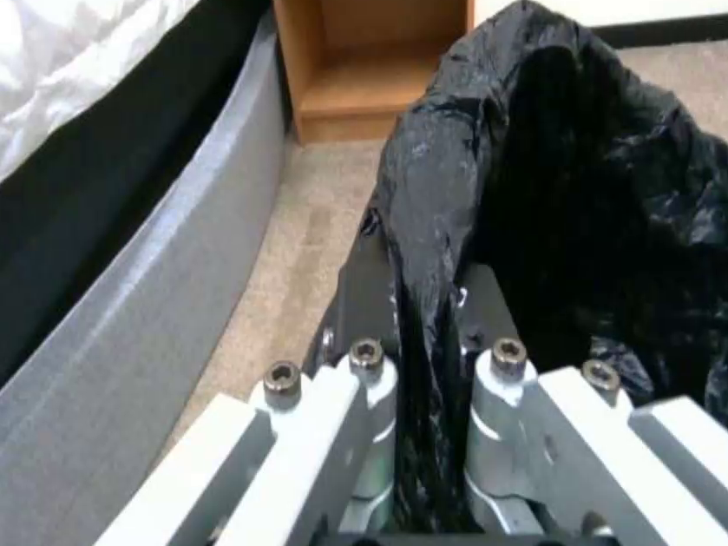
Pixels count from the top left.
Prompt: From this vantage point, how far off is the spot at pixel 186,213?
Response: Looks like 0.562 m.

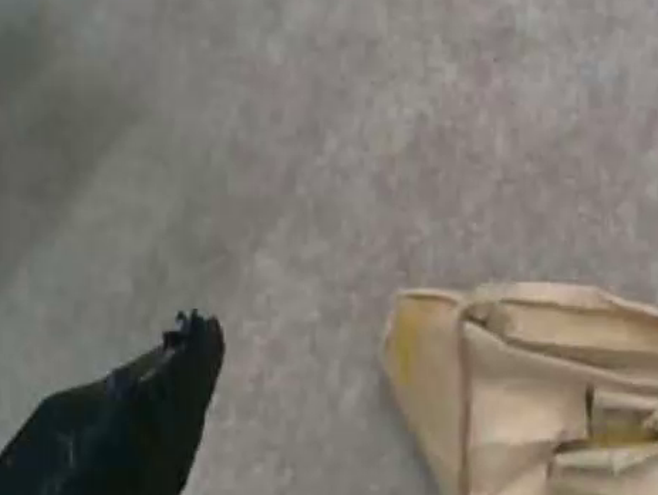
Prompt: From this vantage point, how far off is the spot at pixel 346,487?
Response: Looks like 0.310 m.

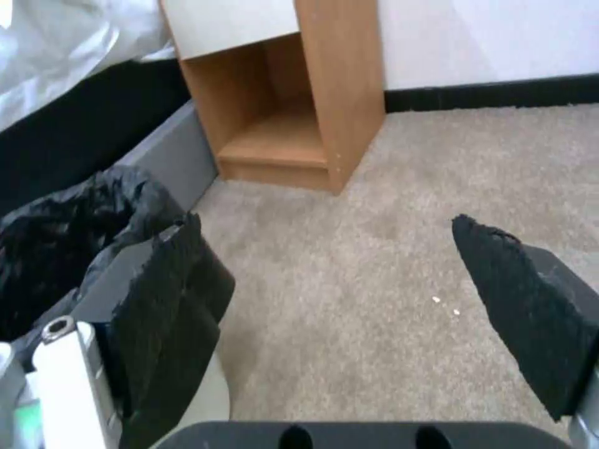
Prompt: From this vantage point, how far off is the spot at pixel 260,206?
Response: Looks like 0.769 m.

